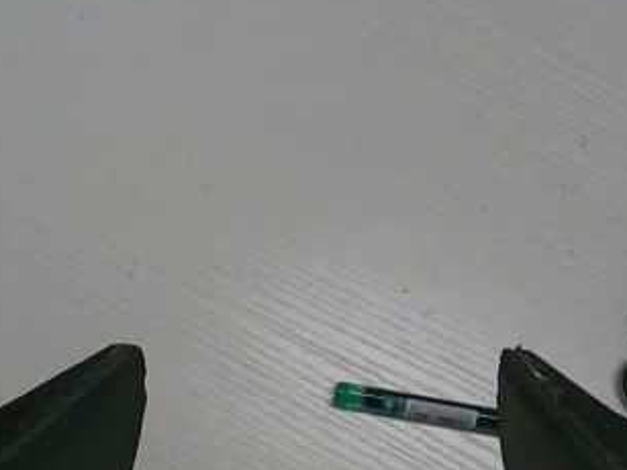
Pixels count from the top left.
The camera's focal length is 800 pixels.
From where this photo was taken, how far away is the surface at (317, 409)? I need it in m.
0.325 m
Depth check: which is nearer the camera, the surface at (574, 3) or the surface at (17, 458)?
The surface at (17, 458)
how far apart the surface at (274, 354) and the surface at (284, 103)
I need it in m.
0.119 m
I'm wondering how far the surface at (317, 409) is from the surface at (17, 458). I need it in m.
0.237 m
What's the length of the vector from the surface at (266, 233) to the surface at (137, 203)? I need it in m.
0.057 m
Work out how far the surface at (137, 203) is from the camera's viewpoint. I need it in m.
0.351 m
